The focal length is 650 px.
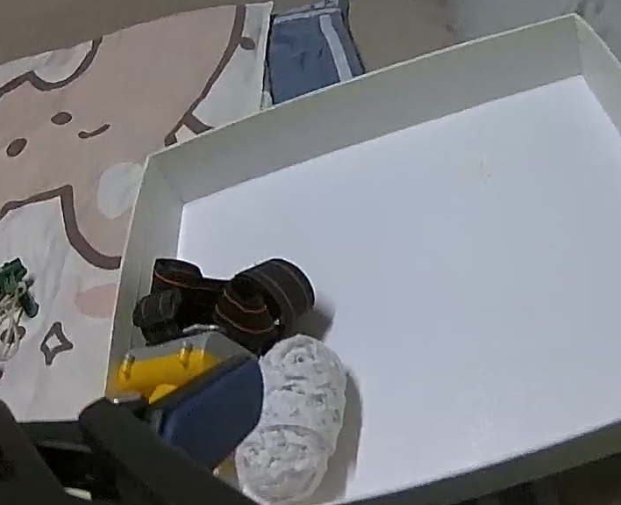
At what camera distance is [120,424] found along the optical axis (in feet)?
0.281

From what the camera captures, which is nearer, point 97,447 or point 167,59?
point 97,447

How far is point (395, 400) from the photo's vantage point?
32.0cm

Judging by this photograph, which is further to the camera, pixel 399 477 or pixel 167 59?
pixel 167 59

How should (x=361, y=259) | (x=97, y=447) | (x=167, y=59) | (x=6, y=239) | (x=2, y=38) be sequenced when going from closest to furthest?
(x=97, y=447), (x=361, y=259), (x=6, y=239), (x=167, y=59), (x=2, y=38)

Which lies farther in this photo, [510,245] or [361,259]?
[361,259]

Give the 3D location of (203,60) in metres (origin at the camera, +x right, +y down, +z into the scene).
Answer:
(-0.109, -0.180, 0.609)

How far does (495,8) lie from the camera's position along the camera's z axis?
49.1 centimetres

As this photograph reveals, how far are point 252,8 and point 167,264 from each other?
39.1 centimetres

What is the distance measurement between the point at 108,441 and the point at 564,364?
263 millimetres

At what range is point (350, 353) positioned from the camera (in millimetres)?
348

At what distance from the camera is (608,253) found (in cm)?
32.3

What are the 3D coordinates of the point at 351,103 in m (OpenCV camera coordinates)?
(0.026, -0.101, 0.436)

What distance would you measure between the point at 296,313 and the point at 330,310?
34 mm

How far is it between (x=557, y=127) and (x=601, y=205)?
0.073 m

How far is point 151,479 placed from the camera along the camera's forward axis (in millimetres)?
73

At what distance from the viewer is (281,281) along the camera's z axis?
1.138 feet

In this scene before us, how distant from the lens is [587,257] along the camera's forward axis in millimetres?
327

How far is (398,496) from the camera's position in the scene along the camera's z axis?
0.251 metres

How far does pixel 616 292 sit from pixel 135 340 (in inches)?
10.59

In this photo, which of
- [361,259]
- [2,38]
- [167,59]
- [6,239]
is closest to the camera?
[361,259]

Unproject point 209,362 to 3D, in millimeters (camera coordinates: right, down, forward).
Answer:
(-50, 52, 310)

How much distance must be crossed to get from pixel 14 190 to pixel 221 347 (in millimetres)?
344
